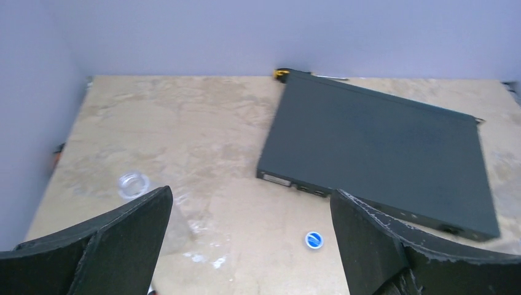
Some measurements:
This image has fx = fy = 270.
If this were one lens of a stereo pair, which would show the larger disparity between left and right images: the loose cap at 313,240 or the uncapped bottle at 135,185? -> the uncapped bottle
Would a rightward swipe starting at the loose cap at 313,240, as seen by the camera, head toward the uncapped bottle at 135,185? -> no
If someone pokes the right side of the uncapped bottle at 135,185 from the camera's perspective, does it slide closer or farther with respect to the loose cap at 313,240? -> farther
